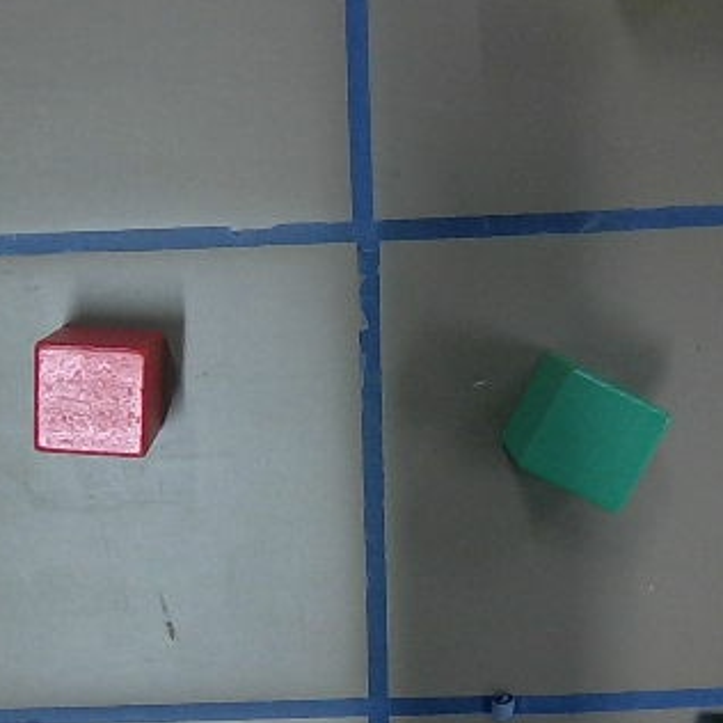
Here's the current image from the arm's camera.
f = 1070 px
<question>If the green block at (580, 431) is handed over to where the red block at (101, 380) sits, which way does it travel in the image, right or left?</question>
<answer>left</answer>
<question>Numbering them 1 and 2 from the left in this photo, which gets number 1, the red block at (101, 380) or the green block at (580, 431)?</question>
<answer>the red block</answer>
